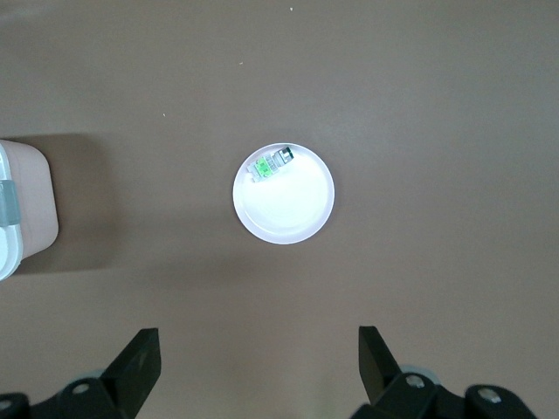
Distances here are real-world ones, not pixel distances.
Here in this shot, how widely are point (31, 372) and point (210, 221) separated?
0.481m

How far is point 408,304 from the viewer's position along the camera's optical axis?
660mm

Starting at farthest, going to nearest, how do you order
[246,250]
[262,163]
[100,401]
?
[246,250] > [262,163] > [100,401]

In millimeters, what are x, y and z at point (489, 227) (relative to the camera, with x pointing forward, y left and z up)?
(641, -397, -31)

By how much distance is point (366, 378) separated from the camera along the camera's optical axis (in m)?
0.132

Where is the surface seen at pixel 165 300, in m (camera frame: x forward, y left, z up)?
(0.658, 0.226, -0.175)

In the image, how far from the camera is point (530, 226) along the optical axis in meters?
0.641

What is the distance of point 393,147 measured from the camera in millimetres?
621

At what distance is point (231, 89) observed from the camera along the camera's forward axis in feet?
1.991

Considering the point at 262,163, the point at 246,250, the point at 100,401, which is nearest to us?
the point at 100,401

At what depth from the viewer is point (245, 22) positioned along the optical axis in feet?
1.942

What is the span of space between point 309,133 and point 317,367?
0.461m

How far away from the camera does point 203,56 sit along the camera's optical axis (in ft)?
1.966

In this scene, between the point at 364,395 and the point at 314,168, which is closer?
the point at 314,168

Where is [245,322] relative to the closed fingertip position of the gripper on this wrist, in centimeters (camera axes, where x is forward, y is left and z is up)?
(50.0, 5.9, -16.0)

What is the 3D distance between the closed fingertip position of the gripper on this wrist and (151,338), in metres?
0.050

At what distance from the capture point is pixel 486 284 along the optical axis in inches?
25.79

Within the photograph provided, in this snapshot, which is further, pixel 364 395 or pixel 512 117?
pixel 364 395

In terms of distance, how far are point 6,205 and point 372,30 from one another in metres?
0.647

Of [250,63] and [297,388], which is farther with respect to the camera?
[297,388]

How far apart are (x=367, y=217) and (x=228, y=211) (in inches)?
10.29

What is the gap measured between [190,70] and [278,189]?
0.871ft

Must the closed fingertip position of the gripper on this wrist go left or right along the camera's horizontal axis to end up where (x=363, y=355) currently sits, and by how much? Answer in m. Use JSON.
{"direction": "right", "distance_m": 0.046}

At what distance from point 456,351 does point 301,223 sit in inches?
16.10

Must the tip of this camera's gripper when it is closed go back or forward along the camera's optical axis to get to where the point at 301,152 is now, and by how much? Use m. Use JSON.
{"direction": "forward", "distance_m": 0.447}

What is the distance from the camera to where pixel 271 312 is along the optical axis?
2.171 feet

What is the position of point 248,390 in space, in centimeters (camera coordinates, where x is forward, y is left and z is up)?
(68.3, 6.7, -36.6)
